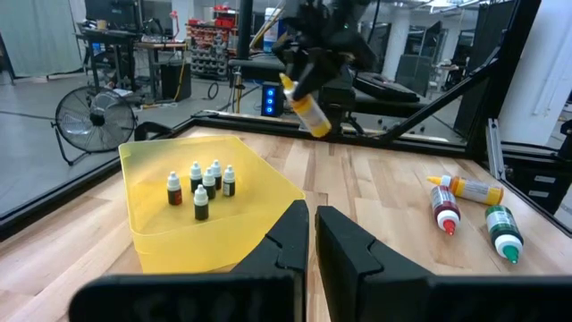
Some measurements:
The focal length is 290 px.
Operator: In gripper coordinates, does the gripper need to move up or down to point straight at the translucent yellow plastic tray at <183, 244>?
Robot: Down.
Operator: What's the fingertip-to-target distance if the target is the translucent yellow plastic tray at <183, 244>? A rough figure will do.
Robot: 24cm.
